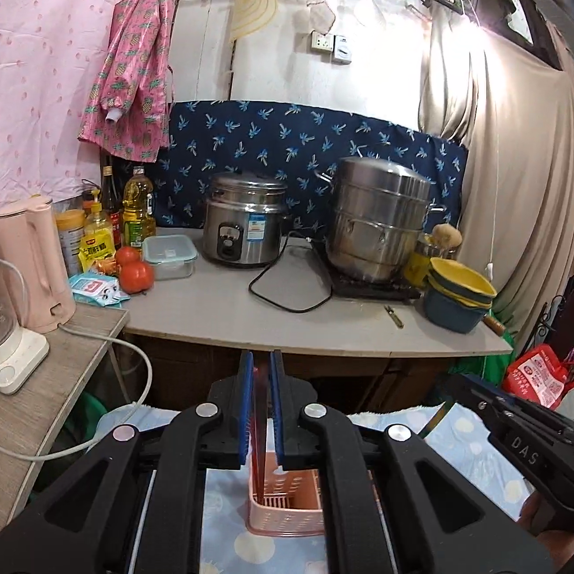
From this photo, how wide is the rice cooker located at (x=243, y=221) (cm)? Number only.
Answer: 22.6
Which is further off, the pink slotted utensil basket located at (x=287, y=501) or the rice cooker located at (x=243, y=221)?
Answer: rice cooker
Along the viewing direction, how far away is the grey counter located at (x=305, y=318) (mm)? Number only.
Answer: 618
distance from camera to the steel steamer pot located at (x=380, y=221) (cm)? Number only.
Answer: 62.5
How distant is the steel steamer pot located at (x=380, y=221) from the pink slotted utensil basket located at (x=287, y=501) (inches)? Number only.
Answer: 24.8
